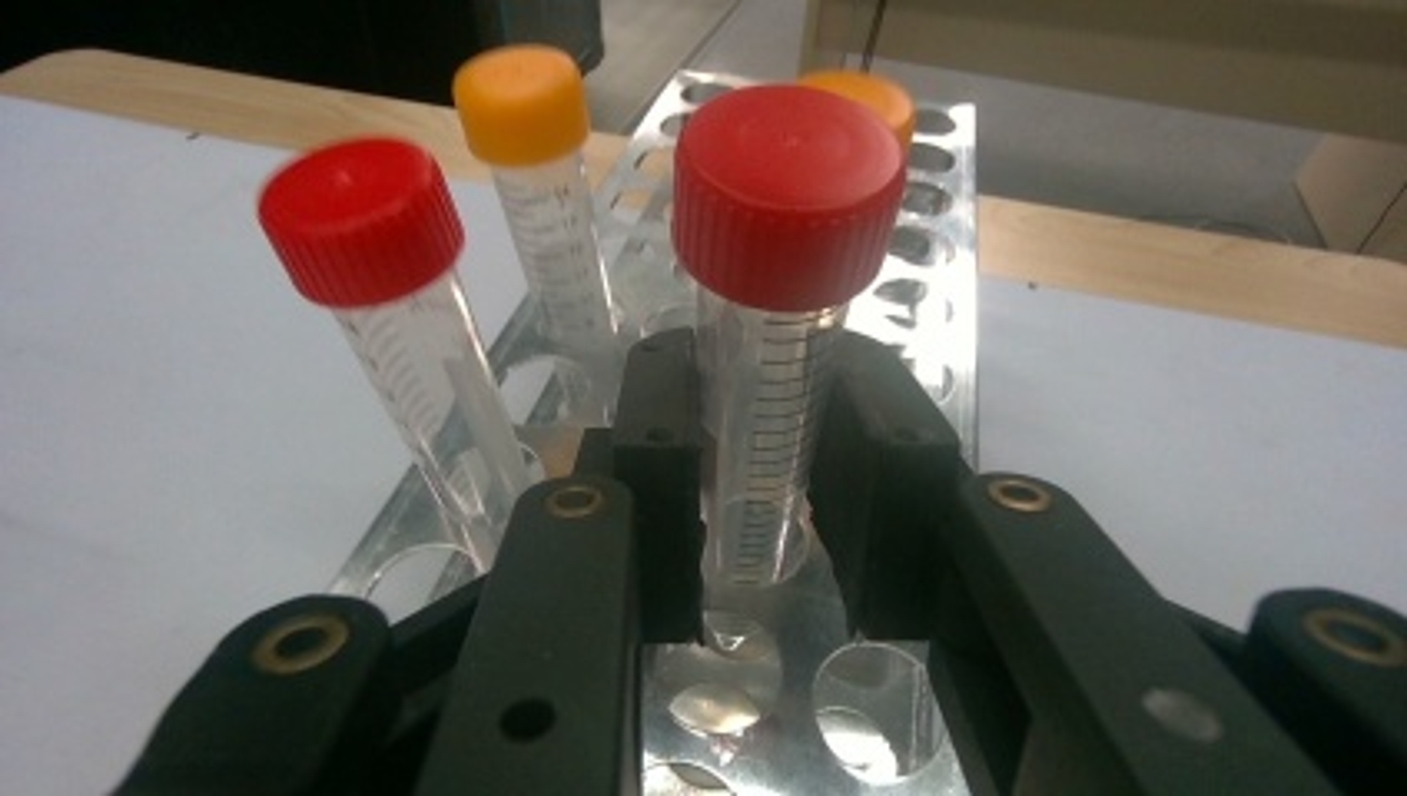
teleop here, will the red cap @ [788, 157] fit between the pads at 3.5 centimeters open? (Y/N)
Y.
